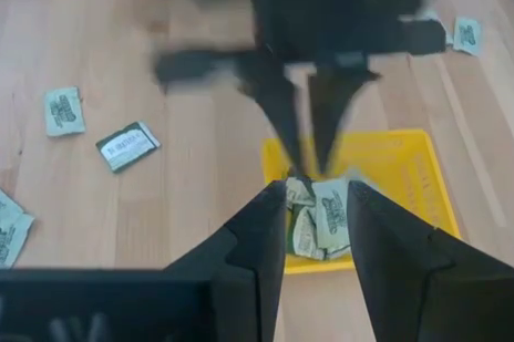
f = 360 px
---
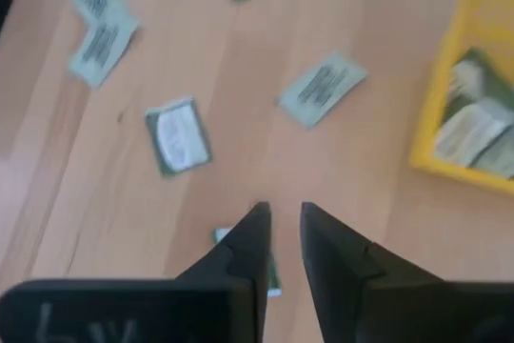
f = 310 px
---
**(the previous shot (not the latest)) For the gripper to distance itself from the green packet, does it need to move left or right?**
right

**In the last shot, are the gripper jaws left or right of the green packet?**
right

